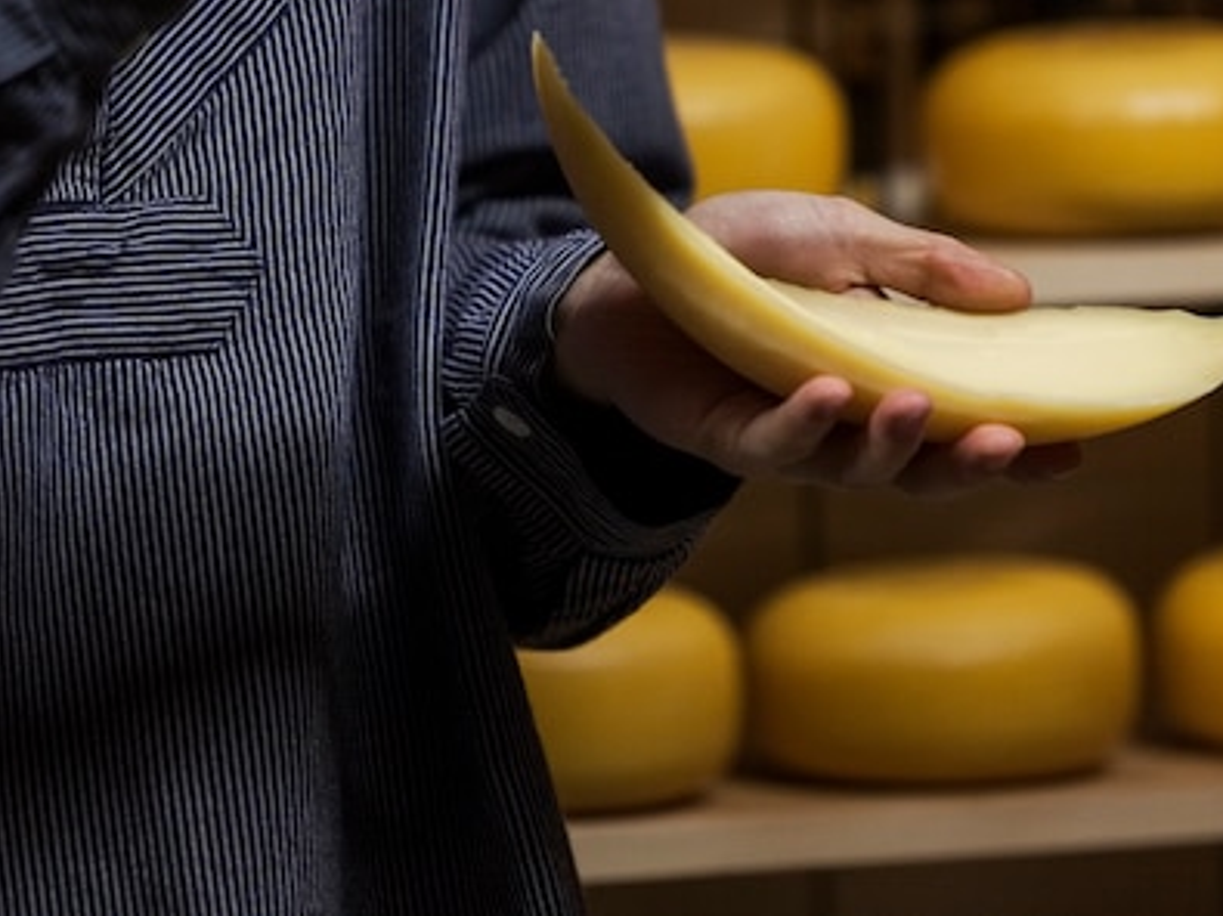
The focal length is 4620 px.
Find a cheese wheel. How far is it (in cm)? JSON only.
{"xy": [942, 673], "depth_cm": 288.4}
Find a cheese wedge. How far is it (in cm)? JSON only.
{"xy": [893, 329], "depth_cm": 169.7}
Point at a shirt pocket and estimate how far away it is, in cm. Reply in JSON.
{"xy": [113, 289], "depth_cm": 169.7}
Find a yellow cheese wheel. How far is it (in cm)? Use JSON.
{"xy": [1122, 128], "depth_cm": 285.7}
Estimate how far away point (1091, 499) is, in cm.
330.9
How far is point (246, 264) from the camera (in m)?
1.725
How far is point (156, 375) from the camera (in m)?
1.698
